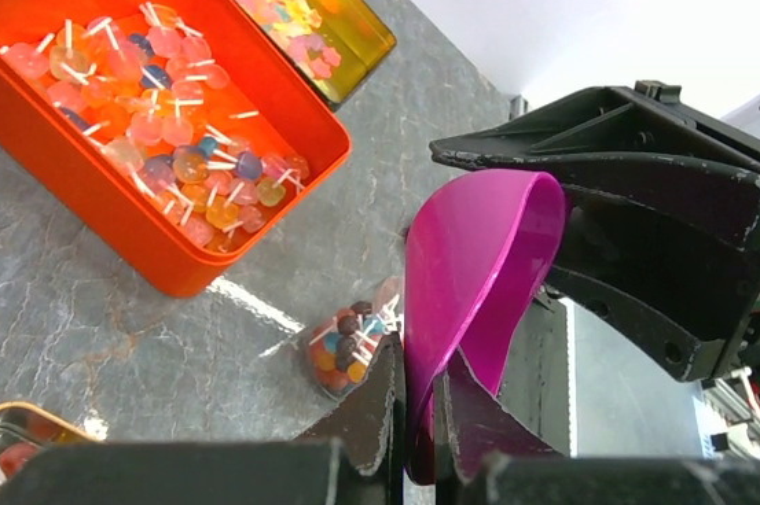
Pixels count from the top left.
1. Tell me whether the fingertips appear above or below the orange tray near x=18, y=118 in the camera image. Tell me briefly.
The fingertips appear below the orange tray near x=18, y=118 in the camera image.
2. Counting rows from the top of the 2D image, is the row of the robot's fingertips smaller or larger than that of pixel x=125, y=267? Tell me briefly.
The row number is larger for the robot's fingertips.
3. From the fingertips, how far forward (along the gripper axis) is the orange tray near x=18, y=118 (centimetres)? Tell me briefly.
About 16.8 centimeters, forward only.
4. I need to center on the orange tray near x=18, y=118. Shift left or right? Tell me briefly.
Left for the orange tray near x=18, y=118.
